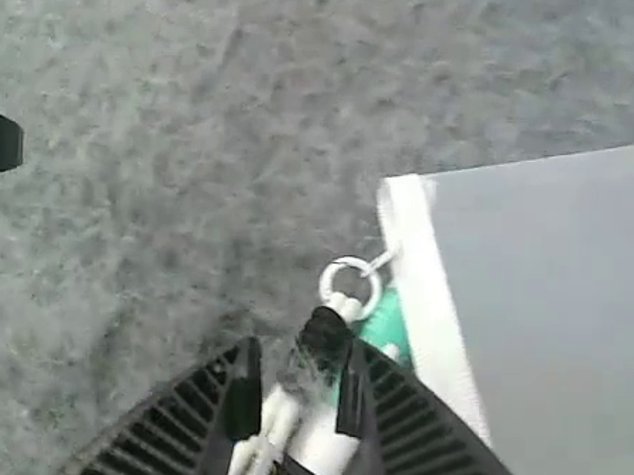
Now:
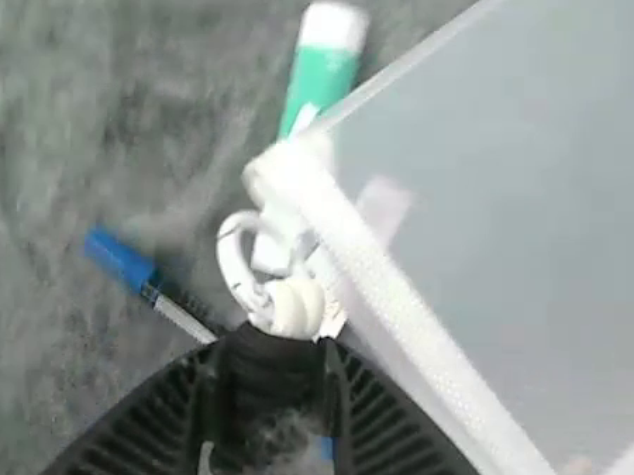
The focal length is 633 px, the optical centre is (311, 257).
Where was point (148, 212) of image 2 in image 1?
hidden
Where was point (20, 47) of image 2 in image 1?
[144, 264]
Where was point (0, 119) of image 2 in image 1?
[113, 320]
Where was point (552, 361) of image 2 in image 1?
out of view
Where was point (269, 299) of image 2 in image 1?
moved
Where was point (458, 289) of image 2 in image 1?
out of view
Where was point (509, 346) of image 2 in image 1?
out of view
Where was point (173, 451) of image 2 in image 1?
on the gripper
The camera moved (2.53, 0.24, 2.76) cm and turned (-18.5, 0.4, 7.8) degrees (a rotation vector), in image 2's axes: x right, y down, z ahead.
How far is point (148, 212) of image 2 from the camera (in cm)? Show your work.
Same point in image 1: hidden, so can't triangulate
Depth ≈ 21.7 cm
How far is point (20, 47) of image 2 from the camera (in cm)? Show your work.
Same point in image 1: (144, 264)
Lens distortion: small
Without the rotation = (144, 264) rotated by (18.5, -0.4, -7.8) degrees = (120, 78)
Parallax in x = 120 - 20 = 100 px
Pixels from centre = 120 - 311 = -191 px
Depth = (focal length * move right - pixels from centre * move ahead) / parallax = (633 * 2.53 - (-191) * 2.76) / 100 = (1601.49 - (-527.16)) / 100 = 2128.65 / 100 = 21.3 cm
